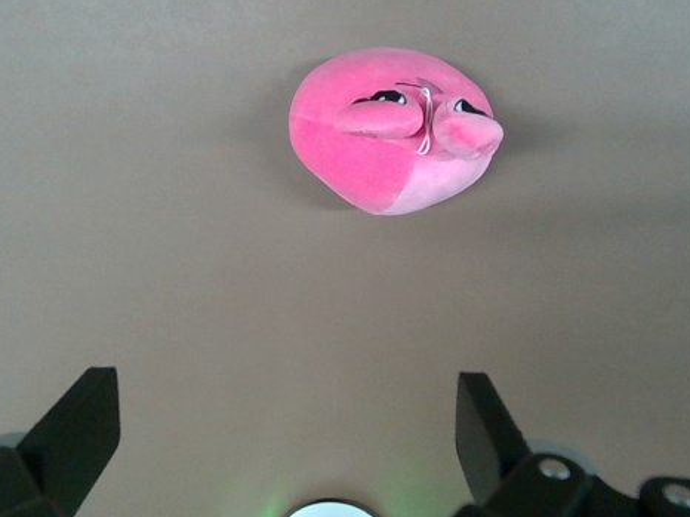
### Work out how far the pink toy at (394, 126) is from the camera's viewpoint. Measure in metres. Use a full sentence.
The range from the camera to the pink toy at (394, 126) is 0.406 metres.

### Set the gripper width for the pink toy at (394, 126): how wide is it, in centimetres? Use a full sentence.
The span of the pink toy at (394, 126) from edge to edge is 16.8 centimetres.

